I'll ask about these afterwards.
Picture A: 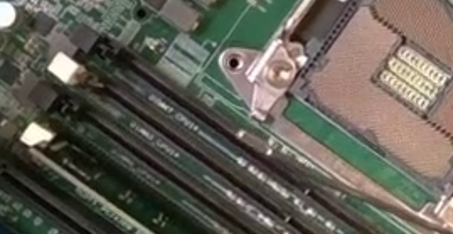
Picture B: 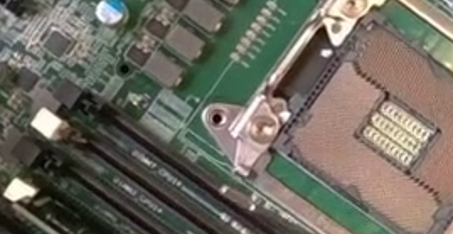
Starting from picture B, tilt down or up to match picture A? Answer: down
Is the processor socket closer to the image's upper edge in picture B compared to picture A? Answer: no
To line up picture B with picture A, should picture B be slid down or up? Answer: up
